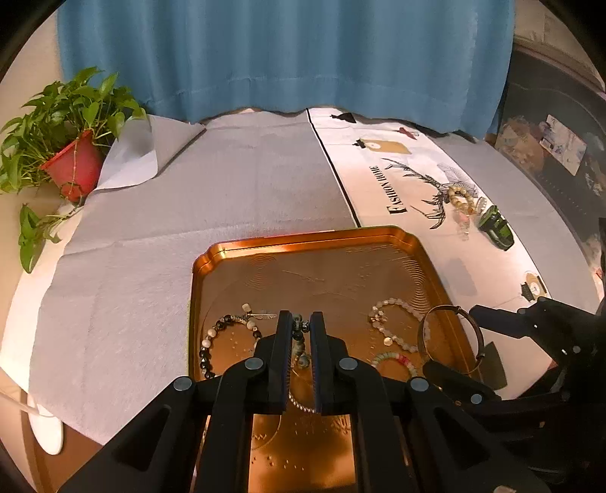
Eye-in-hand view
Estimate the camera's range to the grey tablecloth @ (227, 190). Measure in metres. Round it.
0.33 m.
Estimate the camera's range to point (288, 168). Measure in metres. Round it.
0.36 m.
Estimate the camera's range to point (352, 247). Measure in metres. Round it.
0.26 m.
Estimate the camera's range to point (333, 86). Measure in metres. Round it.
0.48 m.
